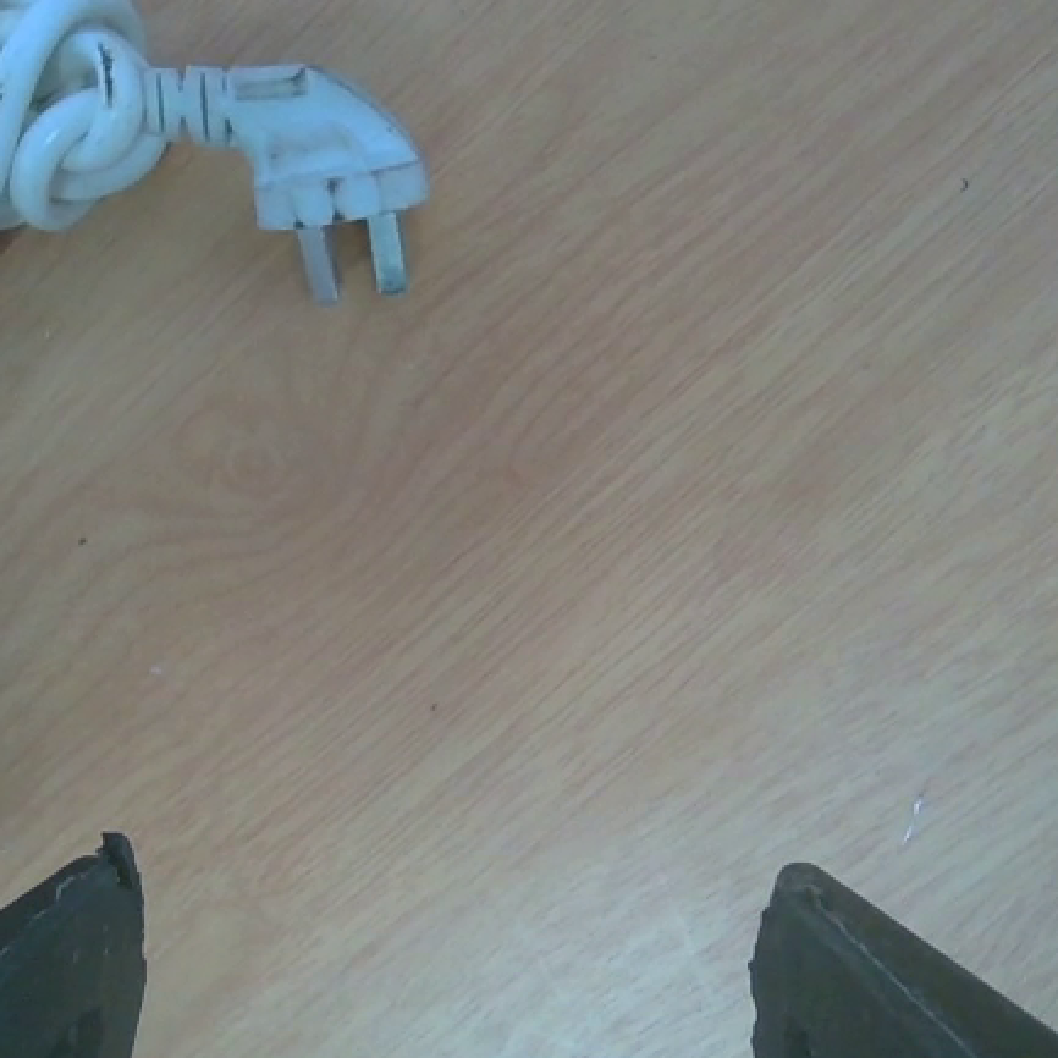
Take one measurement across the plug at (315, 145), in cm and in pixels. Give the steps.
True size ≈ 2.9 cm
Edge pixels: (258, 201), (366, 96)
Size in pixels = √((366 - 258)² + (201 - 96)²) = 151 px
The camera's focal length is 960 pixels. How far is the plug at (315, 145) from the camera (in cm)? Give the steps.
Distance from the camera = focal length × true size / size in pixels = 960 × 2.9 / 151 = 18.4 cm
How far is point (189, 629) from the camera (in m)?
0.21
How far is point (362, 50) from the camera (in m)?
0.21
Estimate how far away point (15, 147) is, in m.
0.18
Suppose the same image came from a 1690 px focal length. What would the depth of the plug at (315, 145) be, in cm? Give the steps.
Distance from the camera = focal length × true size / size in pixels = 1690 × 2.9 / 151 = 32.5 cm
